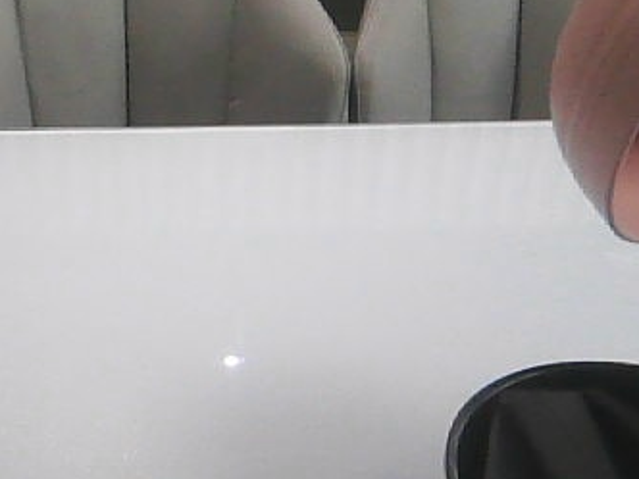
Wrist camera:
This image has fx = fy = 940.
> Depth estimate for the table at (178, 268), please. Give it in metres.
0.664 metres
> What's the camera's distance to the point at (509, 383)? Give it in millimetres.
425 millimetres
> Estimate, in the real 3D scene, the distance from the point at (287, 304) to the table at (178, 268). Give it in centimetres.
8.7 centimetres
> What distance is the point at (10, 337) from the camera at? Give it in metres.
0.576 metres
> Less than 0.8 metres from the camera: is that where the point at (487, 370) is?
yes
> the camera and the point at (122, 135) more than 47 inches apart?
no
